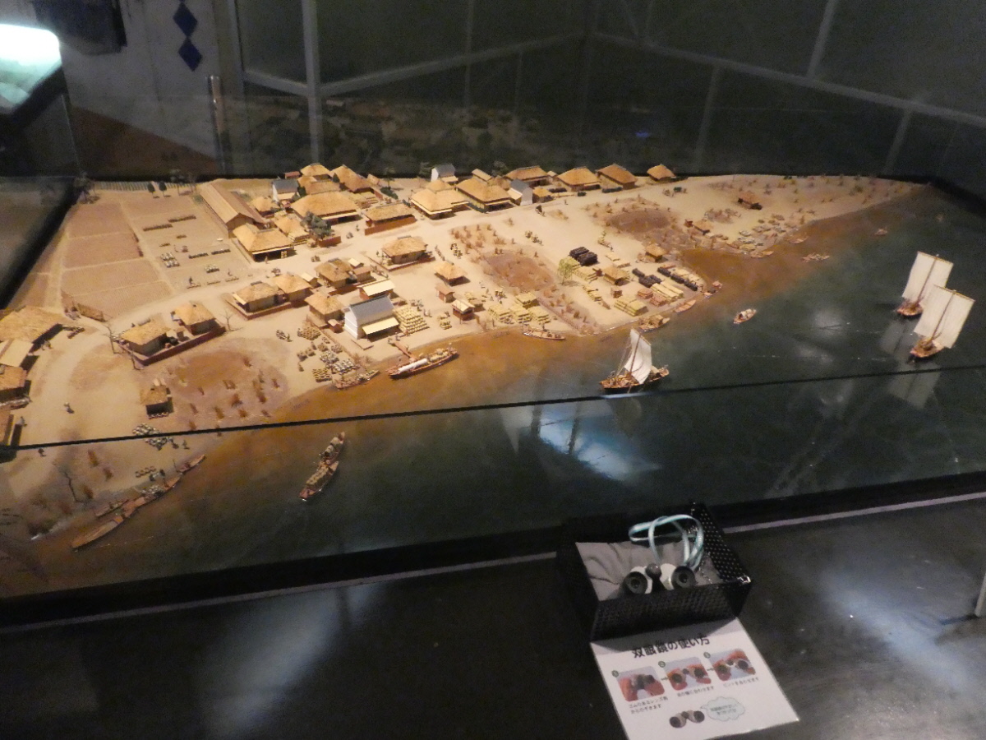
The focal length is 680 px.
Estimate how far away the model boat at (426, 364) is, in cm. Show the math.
Endpoints: (390, 377), (455, 350)
Physical size ≈ 14.3 cm
Size in the image = √((455 - 390)² + (377 - 350)²) = 70 px
Depth = focal length · physical size / size in the image = 680 · 14.3 / 70 = 138.9 cm
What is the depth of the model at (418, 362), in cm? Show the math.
Endpoints: (390, 377), (456, 351)
Physical size ≈ 14.4 cm
Size in the image = √((456 - 390)² + (377 - 351)²) = 71 px
Depth = focal length · physical size / size in the image = 680 · 14.4 / 71 = 137.9 cm
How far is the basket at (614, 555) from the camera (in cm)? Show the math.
Endpoints: (565, 584), (738, 555)
Physical size ≈ 23.9 cm
Size in the image = √((738 - 565)² + (584 - 555)²) = 175 px
Depth = focal length · physical size / size in the image = 680 · 23.9 / 175 = 92.9 cm
